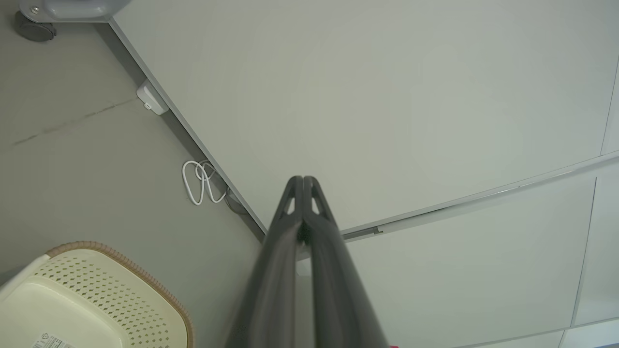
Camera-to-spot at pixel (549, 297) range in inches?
42.9 in.
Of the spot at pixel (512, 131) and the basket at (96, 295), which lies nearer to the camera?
The basket at (96, 295).
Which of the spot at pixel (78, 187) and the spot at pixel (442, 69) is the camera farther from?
The spot at pixel (442, 69).
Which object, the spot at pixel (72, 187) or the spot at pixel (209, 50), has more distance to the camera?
The spot at pixel (209, 50).
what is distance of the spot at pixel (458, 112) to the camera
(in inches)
26.6 in.
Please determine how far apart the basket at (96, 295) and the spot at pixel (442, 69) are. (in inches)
35.6 in.
